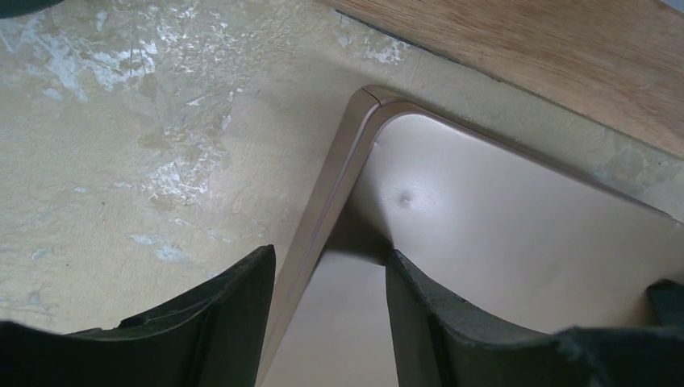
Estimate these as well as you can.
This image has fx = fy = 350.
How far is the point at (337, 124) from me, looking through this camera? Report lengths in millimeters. The range from the camera to the point at (337, 124) is 201 mm.
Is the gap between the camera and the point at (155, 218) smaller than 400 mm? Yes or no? Yes.
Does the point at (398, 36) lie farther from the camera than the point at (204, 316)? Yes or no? Yes.
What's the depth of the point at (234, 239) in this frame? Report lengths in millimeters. The distance between the lens and the point at (234, 239) is 222 mm.
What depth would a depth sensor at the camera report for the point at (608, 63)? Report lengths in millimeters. The camera is separated from the point at (608, 63) by 193 mm.
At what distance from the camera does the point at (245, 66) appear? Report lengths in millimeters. The camera sees the point at (245, 66) at a depth of 182 mm.
